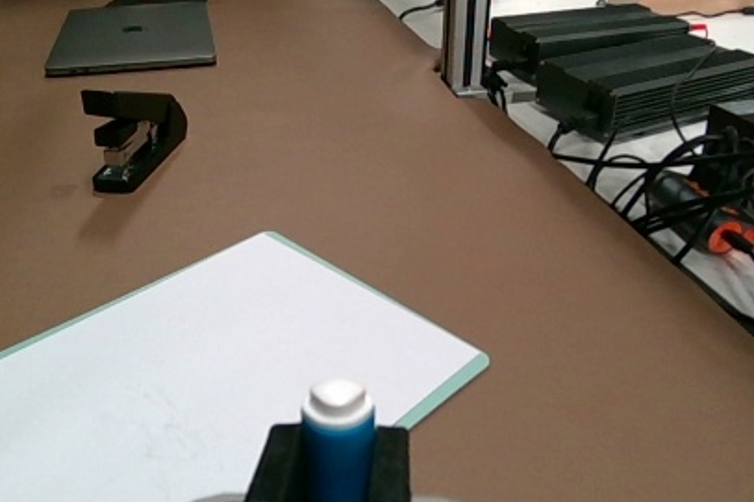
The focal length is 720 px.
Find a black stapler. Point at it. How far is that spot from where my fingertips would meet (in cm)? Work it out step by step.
Where the fingertips would meet: at (342, 473), depth ≈ 16.4 cm
Black stapler: at (149, 125), depth ≈ 66.7 cm
Ahead = object depth − fingertip depth = 66.7 − 16.4 = 50.3 cm
Right of the fingertips ≈ -21.3 cm
Down from the fingertips ≈ -14.2 cm
Straight-line distance = √(ahead² + right² + down²) = √(50.3² + (-21.3)² + (-14.2)²) = 56.4 cm
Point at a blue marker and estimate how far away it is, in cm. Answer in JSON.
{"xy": [338, 412], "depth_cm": 14.3}
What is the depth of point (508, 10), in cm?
123.9
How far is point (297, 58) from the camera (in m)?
0.967
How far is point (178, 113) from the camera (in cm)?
71.5
